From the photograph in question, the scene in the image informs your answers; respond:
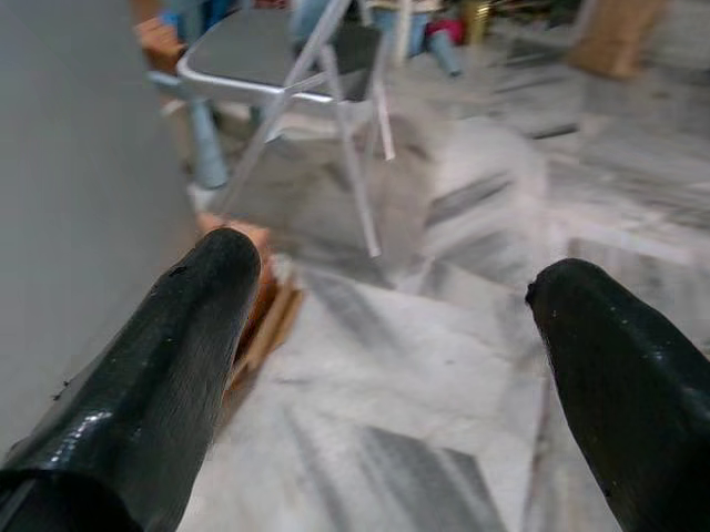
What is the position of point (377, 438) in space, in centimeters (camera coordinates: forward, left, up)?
(83.5, -4.0, -33.2)

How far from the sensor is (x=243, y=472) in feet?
2.587

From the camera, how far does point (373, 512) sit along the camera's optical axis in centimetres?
75.8

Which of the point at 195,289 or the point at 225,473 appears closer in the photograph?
the point at 195,289

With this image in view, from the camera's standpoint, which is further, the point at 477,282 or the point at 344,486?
the point at 477,282

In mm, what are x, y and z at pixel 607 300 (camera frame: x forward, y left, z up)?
(80, -45, -7)

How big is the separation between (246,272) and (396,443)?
811mm

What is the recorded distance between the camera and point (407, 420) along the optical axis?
85.6cm

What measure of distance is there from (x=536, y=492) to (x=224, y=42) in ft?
3.395

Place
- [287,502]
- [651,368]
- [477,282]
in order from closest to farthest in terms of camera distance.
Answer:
[651,368], [287,502], [477,282]

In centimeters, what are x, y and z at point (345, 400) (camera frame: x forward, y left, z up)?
(87.8, 2.0, -27.5)

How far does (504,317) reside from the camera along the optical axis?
1.003m

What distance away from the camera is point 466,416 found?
86.1 centimetres

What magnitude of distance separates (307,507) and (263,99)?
2.378 ft

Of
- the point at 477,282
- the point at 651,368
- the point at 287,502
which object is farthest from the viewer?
the point at 477,282

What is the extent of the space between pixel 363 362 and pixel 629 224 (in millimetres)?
844

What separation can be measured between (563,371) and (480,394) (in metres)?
0.858

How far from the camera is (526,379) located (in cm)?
90.4

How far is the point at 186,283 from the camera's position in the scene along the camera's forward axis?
79mm

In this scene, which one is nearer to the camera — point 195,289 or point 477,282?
point 195,289

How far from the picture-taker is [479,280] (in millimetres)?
1071

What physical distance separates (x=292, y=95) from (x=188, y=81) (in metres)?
0.206

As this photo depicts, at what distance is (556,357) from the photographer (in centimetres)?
9.6
